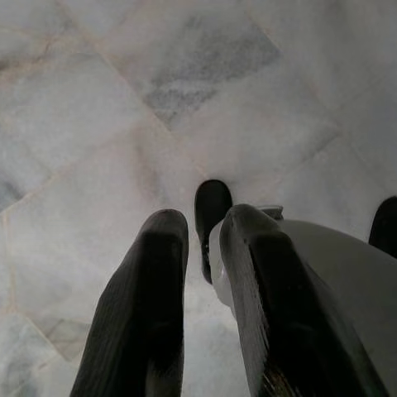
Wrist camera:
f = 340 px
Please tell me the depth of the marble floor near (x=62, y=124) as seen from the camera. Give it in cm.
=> About 65.6 centimetres
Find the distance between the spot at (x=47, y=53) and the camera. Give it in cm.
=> About 64.8 centimetres
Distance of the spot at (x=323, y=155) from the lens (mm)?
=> About 653 millimetres
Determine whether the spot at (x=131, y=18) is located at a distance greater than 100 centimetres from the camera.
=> No
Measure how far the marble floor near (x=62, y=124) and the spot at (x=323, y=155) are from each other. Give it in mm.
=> About 512 millimetres
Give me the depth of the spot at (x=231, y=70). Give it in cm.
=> About 64.6 centimetres
